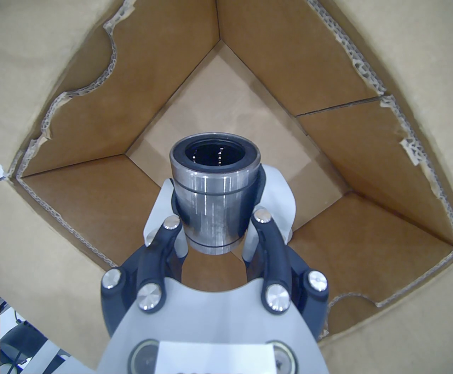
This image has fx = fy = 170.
Quick one: is the cylinder under 0.09 m wide? Yep.
What's the camera's distance to the cylinder? Use a full sentence. The cylinder is at a depth of 0.08 m.
